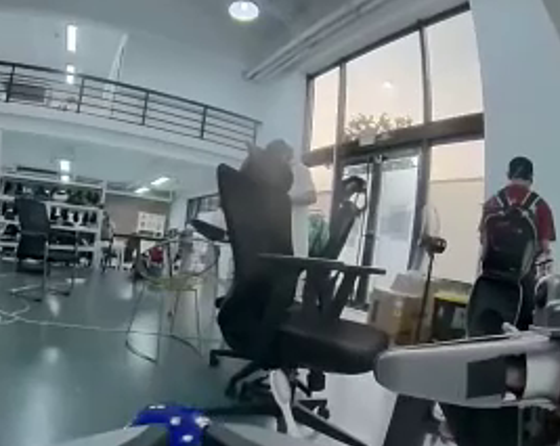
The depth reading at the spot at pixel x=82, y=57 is 5.30 m.
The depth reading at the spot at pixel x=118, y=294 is 3.15 m.
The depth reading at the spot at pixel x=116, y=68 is 5.32 m.
